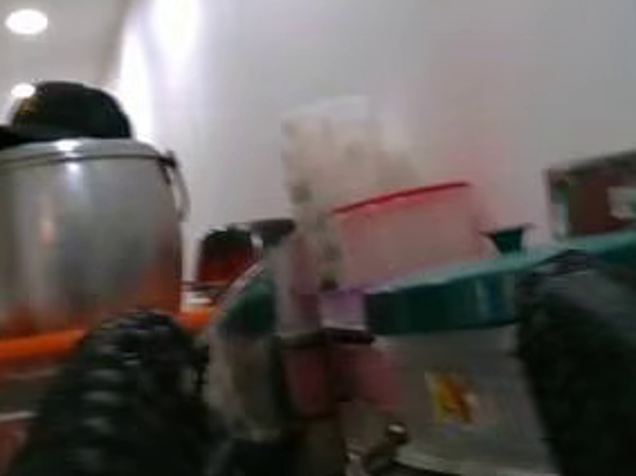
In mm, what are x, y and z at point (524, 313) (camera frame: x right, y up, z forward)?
(23, -8, 101)

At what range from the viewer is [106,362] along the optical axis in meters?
0.088

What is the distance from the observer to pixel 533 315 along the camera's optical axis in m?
0.098

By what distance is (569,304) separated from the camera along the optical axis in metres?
0.092

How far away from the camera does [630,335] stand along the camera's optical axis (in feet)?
0.276

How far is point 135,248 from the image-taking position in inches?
45.24

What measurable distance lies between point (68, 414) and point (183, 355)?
1.6 cm

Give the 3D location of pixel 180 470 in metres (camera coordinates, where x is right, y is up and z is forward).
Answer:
(-0.013, -0.023, 0.087)

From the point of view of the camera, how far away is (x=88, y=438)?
80 millimetres

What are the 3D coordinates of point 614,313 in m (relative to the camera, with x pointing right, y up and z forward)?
(0.029, -0.007, 0.088)

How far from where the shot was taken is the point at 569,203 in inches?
38.94

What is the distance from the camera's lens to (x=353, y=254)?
1235mm

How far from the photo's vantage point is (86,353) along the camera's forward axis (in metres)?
0.091
